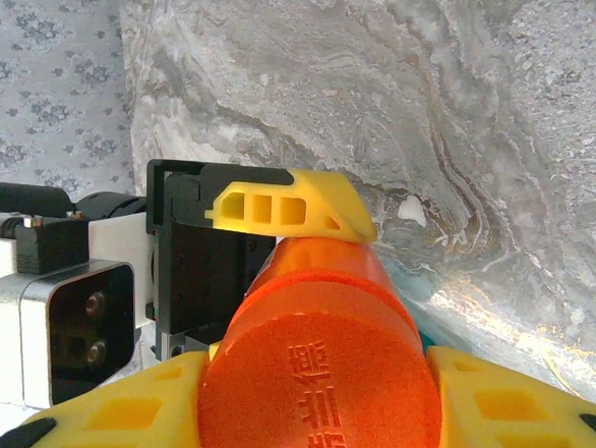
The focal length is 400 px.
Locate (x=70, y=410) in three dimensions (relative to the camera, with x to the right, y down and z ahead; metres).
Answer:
(-0.040, 0.033, 0.071)

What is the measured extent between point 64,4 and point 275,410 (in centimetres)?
70.2

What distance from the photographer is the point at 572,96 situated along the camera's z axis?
174 mm

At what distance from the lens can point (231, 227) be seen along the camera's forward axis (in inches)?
6.23

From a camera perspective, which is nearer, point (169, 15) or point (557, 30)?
point (557, 30)

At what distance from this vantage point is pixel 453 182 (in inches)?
8.94

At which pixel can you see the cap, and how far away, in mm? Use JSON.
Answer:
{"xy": [324, 389], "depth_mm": 75}

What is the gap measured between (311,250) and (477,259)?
0.480 feet

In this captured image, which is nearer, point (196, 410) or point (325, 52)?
point (196, 410)

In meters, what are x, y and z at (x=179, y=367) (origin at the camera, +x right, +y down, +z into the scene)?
(-0.025, 0.030, 0.084)

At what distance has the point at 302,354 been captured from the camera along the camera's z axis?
0.075 m

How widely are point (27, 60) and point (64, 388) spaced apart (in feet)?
2.022

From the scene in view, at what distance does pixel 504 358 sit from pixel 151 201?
0.684 ft

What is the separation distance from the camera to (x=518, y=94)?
0.191 m

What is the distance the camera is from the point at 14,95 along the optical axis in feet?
1.894

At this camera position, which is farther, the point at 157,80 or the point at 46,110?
the point at 46,110

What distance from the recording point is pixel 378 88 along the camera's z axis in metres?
0.254

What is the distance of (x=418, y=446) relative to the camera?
75 mm
